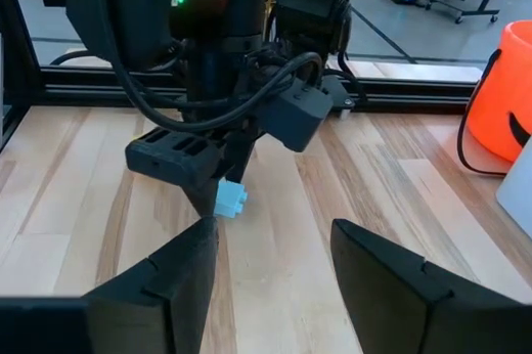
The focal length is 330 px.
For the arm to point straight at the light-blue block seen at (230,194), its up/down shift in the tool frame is 2.9 in down.
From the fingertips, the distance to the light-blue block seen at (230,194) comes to 8.2 in.
